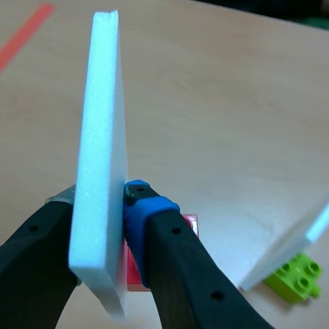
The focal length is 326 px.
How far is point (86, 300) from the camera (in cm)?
23.5
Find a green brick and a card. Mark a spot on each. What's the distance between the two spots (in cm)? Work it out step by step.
Green brick: pixel (298, 278), depth ≈ 23.3 cm
Card: pixel (100, 154), depth ≈ 8.2 cm
Gap in the image plane ≈ 14.3 cm
Depth gap = 23.3 - 8.2 = 15.1 cm
Total distance = √(gap in the image plane² + depth gap²) = √(14.3² + 15.1²) = 20.8 cm
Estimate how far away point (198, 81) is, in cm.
38.4
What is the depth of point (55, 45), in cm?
39.9
